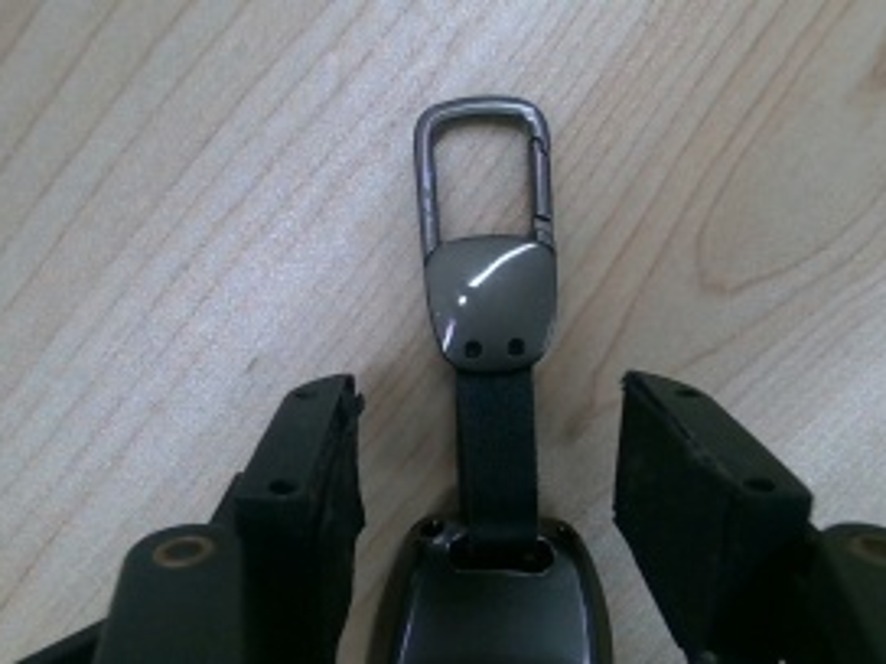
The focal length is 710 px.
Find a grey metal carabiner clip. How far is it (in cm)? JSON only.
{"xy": [490, 271], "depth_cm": 11.0}
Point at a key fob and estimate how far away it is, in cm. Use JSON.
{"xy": [490, 655], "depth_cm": 11.2}
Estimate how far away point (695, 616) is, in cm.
7.8
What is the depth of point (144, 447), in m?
0.12
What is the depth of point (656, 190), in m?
0.12
